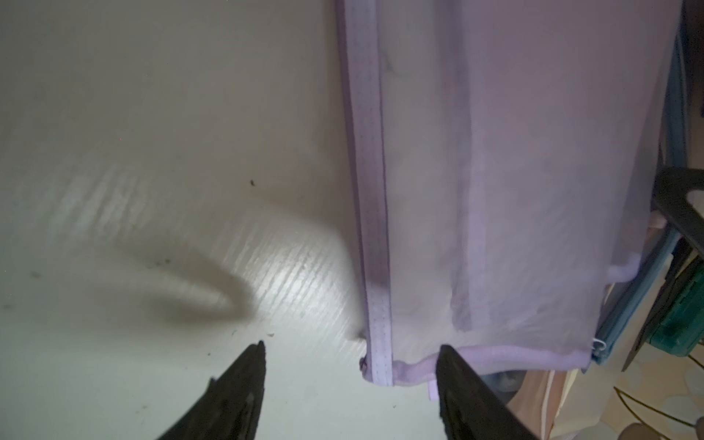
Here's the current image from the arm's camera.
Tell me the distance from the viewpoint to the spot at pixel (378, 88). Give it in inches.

4 in

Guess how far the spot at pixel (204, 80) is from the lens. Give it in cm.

8 cm

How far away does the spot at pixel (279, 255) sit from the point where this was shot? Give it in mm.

105 mm

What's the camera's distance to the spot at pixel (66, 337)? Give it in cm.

8 cm

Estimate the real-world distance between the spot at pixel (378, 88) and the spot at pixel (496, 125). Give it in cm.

6 cm

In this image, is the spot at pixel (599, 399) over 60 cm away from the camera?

no

